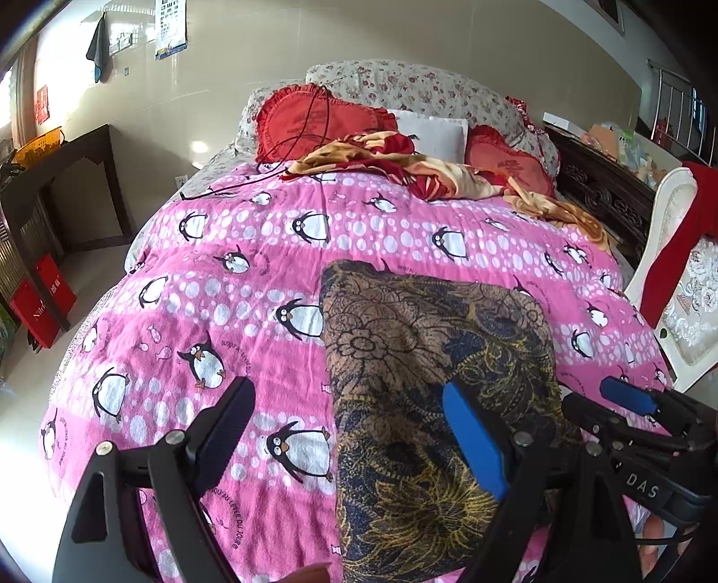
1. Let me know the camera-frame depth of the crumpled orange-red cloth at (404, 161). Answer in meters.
0.449 m
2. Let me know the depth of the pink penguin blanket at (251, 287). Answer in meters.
0.290 m
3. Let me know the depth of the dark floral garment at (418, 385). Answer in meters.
0.190 m
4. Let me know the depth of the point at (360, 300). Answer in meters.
0.228 m
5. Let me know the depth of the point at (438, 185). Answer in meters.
0.423 m
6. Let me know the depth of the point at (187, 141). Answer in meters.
1.043 m
